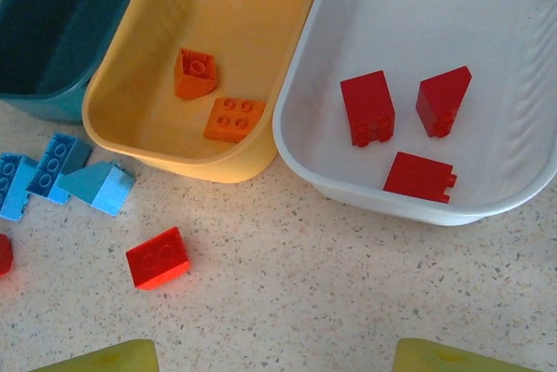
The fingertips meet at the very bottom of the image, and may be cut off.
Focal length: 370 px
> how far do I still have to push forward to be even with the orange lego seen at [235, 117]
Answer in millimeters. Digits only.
238
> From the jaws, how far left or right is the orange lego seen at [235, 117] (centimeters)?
left: 3.0
